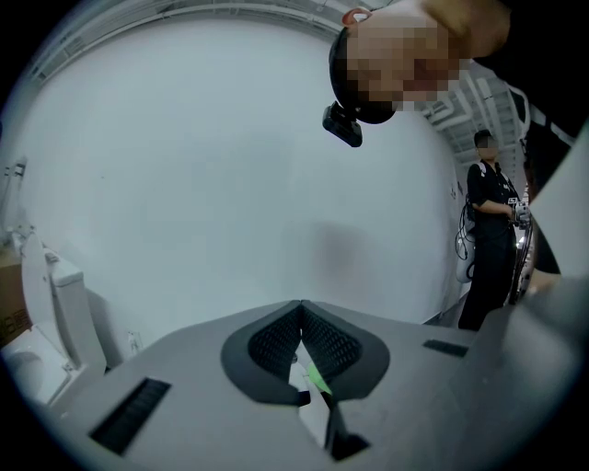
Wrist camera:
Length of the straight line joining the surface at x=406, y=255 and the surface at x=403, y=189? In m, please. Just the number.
0.311
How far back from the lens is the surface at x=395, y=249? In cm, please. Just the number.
53.9
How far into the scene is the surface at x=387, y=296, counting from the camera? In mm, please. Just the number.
560
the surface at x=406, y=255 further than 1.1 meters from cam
No
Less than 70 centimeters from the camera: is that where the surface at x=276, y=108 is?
Yes
